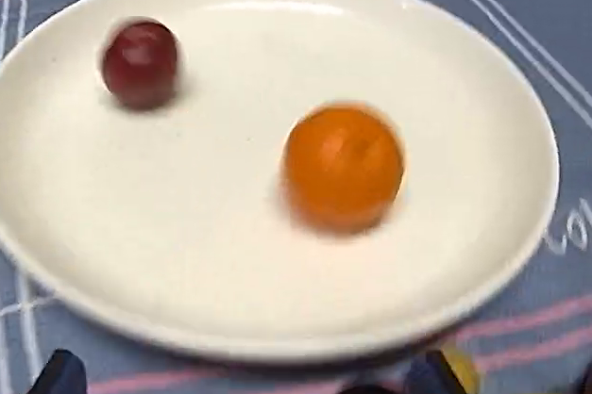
> Can I get the width of the red tomato-like fruit at 142,57?
A grasp on the red tomato-like fruit at 142,57 requires a jaw opening of about 3.6 centimeters.
